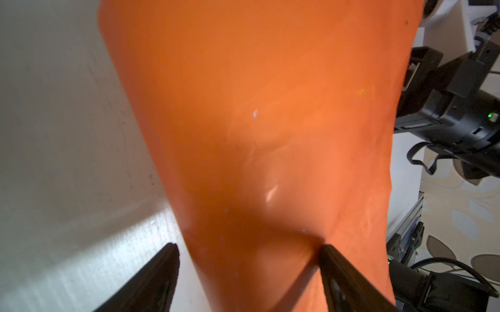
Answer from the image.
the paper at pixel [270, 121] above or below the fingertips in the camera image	Above.
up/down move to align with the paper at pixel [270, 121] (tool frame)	Up by 7.2 centimetres.
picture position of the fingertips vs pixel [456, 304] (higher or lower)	Higher.
